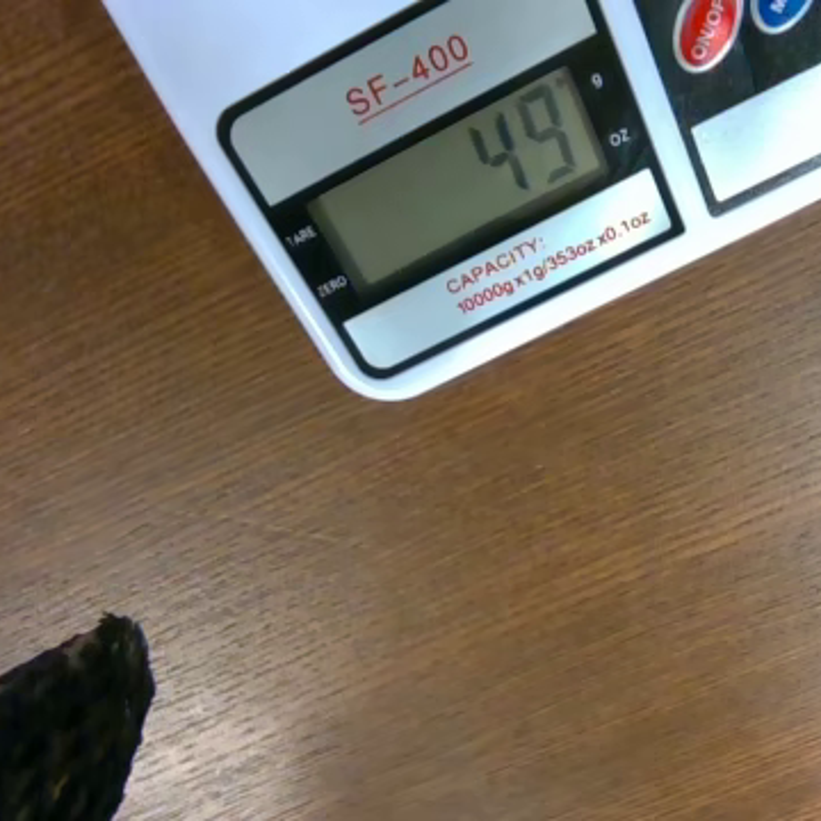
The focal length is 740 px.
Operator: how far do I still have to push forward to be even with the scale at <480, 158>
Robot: The scale at <480, 158>: 6.9 centimeters.
